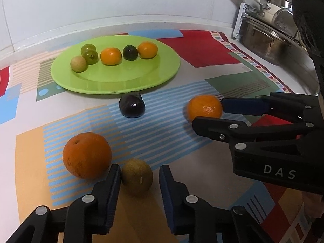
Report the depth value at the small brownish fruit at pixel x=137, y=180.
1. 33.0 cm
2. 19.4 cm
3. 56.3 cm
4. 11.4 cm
4.
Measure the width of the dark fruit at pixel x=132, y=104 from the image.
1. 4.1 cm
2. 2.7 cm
2.
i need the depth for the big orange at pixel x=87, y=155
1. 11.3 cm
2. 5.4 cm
1.
